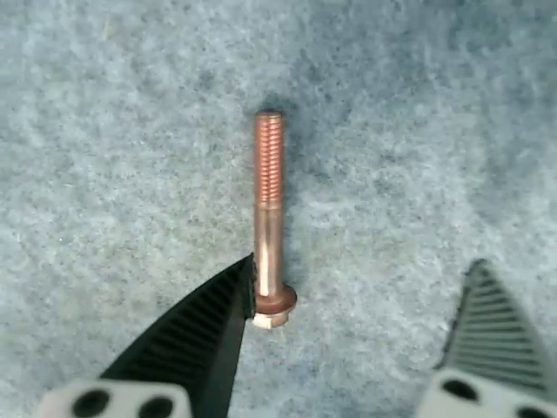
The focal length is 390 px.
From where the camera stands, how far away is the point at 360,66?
11.1 centimetres

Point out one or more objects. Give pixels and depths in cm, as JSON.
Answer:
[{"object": "copper bolt", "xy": [267, 219], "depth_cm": 12.9}]

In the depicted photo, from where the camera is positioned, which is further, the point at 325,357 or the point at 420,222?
the point at 325,357

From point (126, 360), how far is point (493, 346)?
79mm

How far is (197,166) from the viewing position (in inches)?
5.17

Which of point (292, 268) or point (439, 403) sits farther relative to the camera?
point (292, 268)

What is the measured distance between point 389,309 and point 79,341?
0.448 feet

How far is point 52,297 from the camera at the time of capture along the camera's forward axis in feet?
0.552

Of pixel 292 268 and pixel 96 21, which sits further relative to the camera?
pixel 292 268

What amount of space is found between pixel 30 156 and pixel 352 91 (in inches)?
4.46

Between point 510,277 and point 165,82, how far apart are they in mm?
129

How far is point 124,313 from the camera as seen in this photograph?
0.545 feet

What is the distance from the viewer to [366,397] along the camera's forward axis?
0.546 ft

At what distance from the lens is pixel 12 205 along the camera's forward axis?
0.493 feet

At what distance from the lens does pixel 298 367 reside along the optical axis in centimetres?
16.4

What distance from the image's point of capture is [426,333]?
147 millimetres

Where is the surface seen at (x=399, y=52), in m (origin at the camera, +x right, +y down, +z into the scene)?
(0.033, -0.043, 0.108)

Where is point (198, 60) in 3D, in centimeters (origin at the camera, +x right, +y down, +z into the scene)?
(-2.3, -4.4, 11.6)
